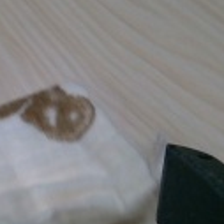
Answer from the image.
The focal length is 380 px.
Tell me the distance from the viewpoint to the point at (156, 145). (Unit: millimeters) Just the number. 185
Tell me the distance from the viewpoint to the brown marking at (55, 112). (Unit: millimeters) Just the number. 189
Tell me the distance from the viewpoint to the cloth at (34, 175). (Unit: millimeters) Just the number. 165
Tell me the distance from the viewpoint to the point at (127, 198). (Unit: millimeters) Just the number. 165
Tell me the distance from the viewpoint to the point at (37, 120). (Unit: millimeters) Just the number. 184
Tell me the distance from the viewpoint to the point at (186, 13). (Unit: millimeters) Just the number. 253
